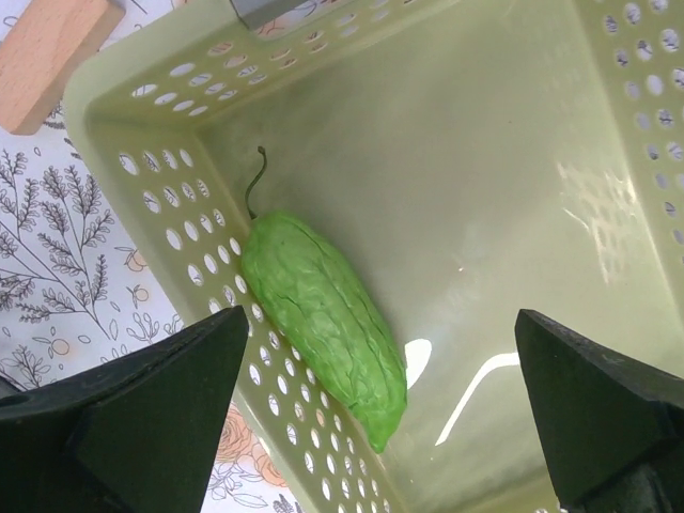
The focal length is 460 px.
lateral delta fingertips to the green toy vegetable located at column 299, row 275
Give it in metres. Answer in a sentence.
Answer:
Laterally, the green toy vegetable located at column 299, row 275 lies away from the gripper tips by 0.034 metres to the left.
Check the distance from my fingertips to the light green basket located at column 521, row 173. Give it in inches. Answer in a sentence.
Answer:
The light green basket located at column 521, row 173 lies roughly 4.9 inches from the fingertips.
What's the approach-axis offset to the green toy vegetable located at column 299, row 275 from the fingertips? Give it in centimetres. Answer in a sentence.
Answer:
The fingertips would come level with the green toy vegetable located at column 299, row 275 after a forward move of 3.9 centimetres.
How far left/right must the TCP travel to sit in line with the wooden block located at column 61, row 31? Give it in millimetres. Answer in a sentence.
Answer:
The side offset from the fingertips to the wooden block located at column 61, row 31 works out to 138 millimetres to the left.
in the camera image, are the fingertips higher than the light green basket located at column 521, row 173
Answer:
No.
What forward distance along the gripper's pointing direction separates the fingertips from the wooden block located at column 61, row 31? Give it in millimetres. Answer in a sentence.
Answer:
Along the tool axis, the wooden block located at column 61, row 31 sits beyond the tool tip by 119 millimetres.
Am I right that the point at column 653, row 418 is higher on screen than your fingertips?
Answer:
No.
